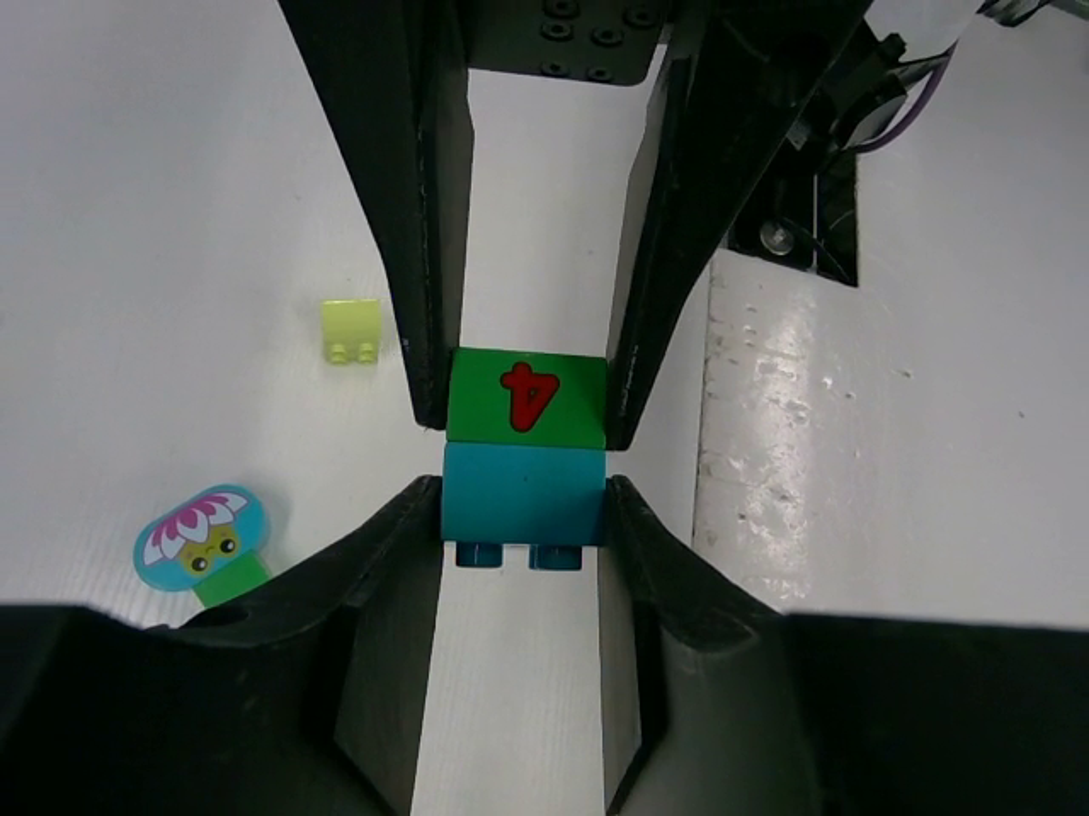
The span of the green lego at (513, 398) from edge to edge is 2 centimeters.
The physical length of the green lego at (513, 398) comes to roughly 3 centimeters.
